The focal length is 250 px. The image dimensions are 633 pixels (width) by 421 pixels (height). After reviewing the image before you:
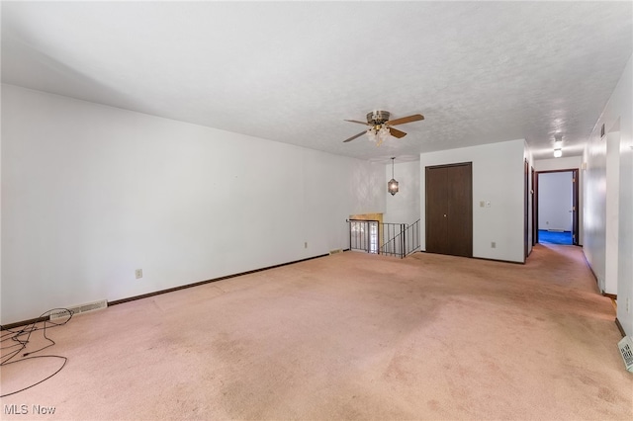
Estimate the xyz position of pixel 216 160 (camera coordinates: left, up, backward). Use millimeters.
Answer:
(1699, 845, -4312)

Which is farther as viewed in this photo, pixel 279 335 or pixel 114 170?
pixel 114 170

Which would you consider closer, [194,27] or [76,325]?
[194,27]

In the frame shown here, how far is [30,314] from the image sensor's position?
280 cm

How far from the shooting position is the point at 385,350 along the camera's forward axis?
2.19 metres

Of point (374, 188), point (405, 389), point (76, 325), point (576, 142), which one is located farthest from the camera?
point (374, 188)

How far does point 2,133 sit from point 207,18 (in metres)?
2.77

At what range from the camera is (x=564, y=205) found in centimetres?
992

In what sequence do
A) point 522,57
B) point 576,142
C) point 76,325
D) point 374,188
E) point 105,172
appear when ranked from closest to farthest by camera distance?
point 522,57, point 76,325, point 105,172, point 576,142, point 374,188

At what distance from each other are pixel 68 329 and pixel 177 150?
8.28ft

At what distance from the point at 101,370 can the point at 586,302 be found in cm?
513

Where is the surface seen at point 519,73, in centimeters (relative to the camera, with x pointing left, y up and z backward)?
(-197, 133, -247)

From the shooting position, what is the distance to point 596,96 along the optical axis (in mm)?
3006

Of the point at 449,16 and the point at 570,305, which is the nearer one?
the point at 449,16

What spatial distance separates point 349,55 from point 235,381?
2.72 metres

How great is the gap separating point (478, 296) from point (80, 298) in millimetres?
5021

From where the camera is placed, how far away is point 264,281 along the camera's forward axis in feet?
14.0

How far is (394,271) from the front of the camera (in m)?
4.73

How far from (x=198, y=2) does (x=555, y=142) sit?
6.73m

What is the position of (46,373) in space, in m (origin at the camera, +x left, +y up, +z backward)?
(2.09, -1.26, -1.97)

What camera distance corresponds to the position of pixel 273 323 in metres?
2.72

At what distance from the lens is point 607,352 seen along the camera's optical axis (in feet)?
6.91

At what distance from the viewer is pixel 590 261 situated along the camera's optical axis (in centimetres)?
471
